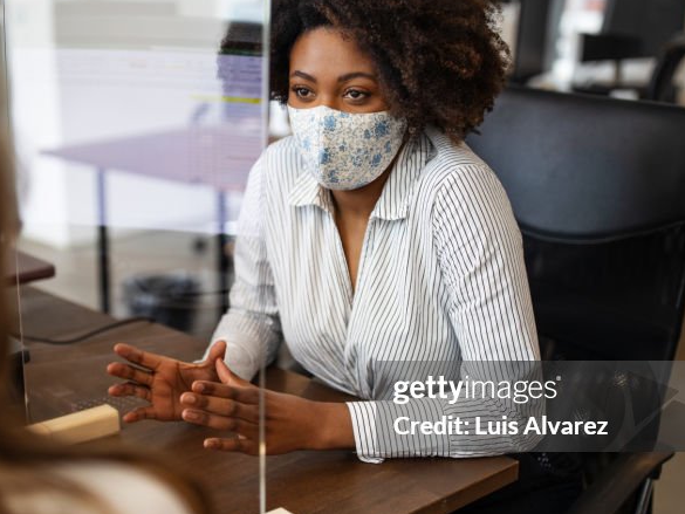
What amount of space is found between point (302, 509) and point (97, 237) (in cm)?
220

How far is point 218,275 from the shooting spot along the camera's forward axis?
2928 millimetres

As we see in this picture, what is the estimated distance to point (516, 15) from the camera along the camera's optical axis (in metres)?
4.47

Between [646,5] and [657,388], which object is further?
[646,5]

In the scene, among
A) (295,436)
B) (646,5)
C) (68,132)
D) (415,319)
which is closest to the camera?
(295,436)

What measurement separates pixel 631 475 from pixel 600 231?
1.38 feet

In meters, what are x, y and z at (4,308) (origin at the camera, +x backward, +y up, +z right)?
(-0.59, -0.03, -0.21)

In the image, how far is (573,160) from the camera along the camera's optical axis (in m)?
1.57

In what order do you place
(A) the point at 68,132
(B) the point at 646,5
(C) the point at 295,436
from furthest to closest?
(B) the point at 646,5 → (A) the point at 68,132 → (C) the point at 295,436

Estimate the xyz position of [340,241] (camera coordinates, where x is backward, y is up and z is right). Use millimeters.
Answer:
(-1430, 22, -4)

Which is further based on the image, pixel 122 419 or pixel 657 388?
pixel 657 388

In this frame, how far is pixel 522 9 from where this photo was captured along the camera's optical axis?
429cm

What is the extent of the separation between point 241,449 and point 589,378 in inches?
25.0

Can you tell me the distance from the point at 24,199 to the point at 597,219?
104cm

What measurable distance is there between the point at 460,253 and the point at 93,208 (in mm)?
1638

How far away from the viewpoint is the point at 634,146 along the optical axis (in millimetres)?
1517

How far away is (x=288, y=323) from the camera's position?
1.48m

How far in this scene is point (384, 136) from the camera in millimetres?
1359

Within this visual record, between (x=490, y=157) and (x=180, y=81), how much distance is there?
1.73ft

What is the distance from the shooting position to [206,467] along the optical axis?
112 cm

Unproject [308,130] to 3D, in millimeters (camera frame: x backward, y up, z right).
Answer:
(-1339, 171, -47)

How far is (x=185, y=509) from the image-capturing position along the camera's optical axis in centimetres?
63
